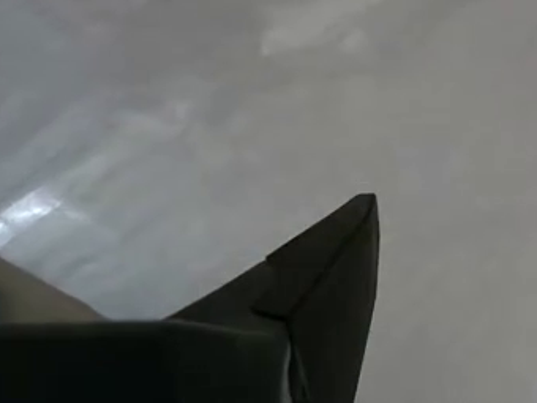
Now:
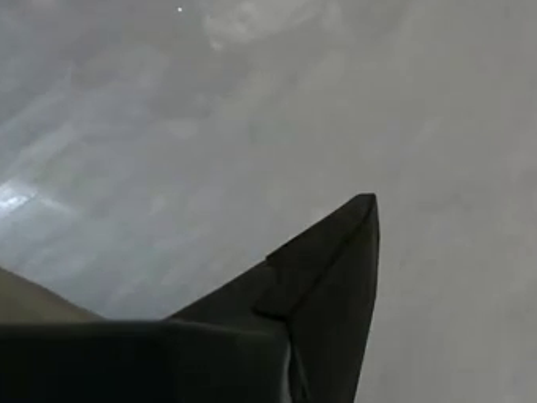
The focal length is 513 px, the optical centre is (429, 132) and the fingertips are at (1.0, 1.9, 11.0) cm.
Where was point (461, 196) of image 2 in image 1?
[478, 221]
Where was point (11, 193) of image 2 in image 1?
[37, 203]
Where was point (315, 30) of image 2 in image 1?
[336, 54]
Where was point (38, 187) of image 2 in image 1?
[62, 198]
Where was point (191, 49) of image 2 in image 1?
[214, 68]
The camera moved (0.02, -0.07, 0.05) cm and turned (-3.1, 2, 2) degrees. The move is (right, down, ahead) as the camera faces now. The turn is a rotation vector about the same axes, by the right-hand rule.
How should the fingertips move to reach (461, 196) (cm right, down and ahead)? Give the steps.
Same point in image 1: (478, 221)
Lens distortion: small
Without the rotation = (478, 221) rotated by (3.1, -2, -2) degrees = (462, 191)
Shift in y = 191 − 196 = -5 px, too small to triangulate
Depth by eye ≈ 24.7 cm
Right of the camera = (x − centre x) × depth ÷ focal length = (461 − 429) × 24.7 ÷ 513 = 1.5 cm
Down from the camera = (y − centre y) × depth ÷ focal length = (196 − 132) × 24.7 ÷ 513 = 3.1 cm
From the fingertips = (right, down, depth) − fingertips = (1.5, 3.1, 24.7) − (1.0, 1.9, 11.0) = (0.5, 1.2, 13.7) cm
Between the fingers? no
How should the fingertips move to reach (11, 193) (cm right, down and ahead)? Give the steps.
Same point in image 1: (37, 203)
Lens distortion: small
Without the rotation = (37, 203) rotated by (3.1, -2, -2) degrees = (13, 191)
Shift in x = 13 − 11 = 2 px, too small to triangulate
Depth by eye ≈ 15.4 cm
Right of the camera ≈ -12.7 cm
Down from the camera ≈ 1.9 cm
From the fingertips = (right, down, depth) − fingertips = (-12.7, 1.9, 15.4) − (1.0, 1.9, 11.0) = (-13.7, 0.0, 4.4) cm
Between the fingers? no
